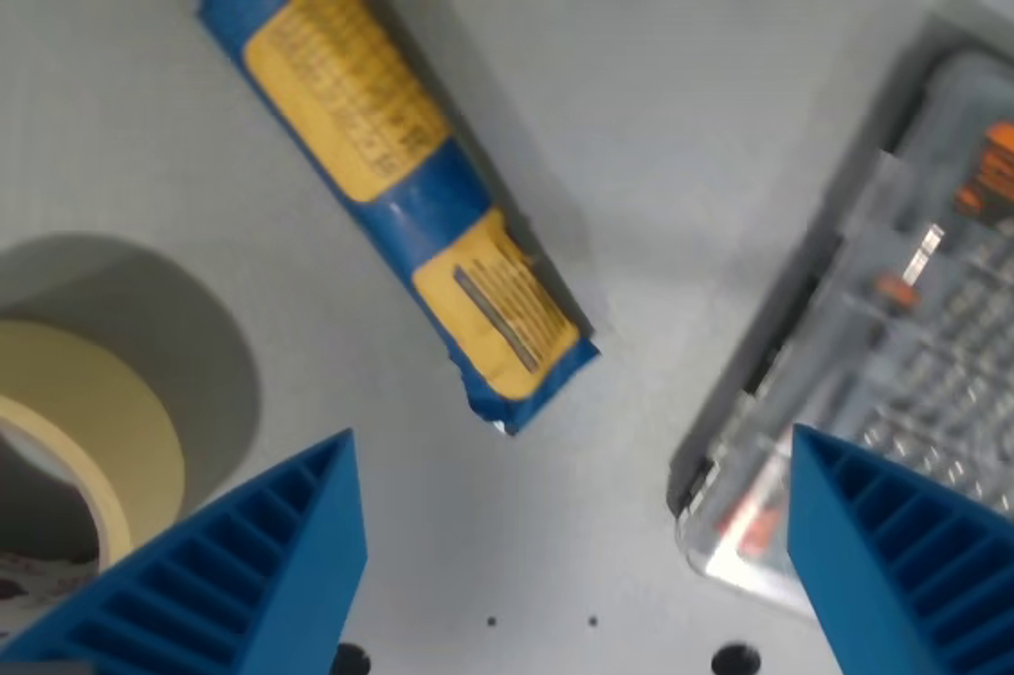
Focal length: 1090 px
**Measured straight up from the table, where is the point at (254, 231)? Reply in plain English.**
It's 0.000 m up.

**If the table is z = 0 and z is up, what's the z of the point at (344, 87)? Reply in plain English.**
It's 0.030 m up.

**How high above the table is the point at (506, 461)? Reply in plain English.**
Its height is 0.000 m.

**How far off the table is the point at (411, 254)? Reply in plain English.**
Its height is 0.028 m.

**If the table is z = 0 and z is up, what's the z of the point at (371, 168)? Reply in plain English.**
It's 0.030 m up.

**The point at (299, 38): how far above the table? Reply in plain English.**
It's 0.030 m up.

